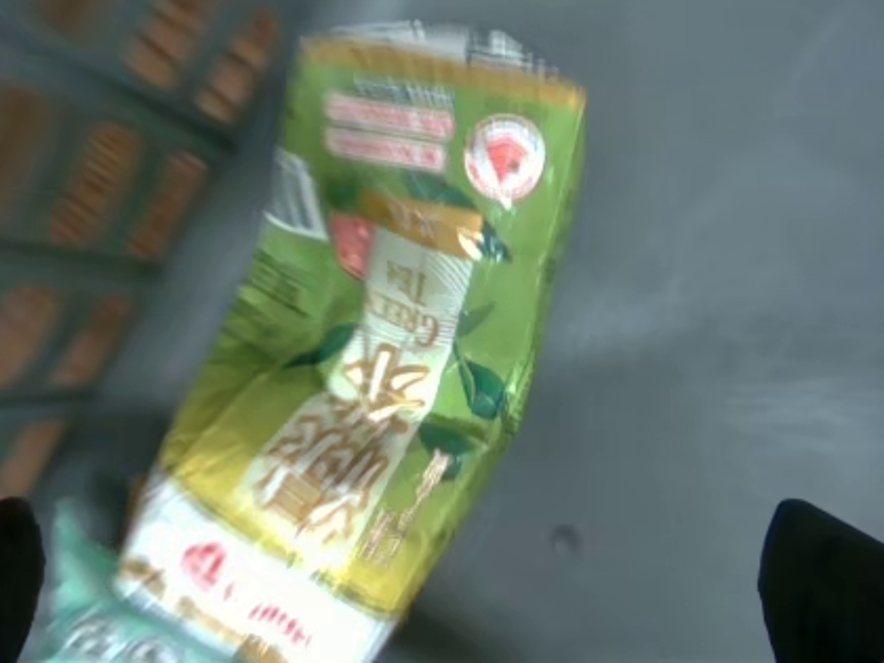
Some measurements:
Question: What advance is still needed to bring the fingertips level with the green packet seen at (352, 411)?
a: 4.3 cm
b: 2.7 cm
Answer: a

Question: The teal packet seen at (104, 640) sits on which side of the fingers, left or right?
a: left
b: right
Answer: a

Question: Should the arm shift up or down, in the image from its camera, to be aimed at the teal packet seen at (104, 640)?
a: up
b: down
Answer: b

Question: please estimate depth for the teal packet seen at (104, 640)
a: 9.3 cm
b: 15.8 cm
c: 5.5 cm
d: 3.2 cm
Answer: b

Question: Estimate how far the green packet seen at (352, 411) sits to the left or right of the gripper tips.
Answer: 0.7 cm to the left

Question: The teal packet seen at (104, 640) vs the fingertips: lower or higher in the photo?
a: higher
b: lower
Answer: b

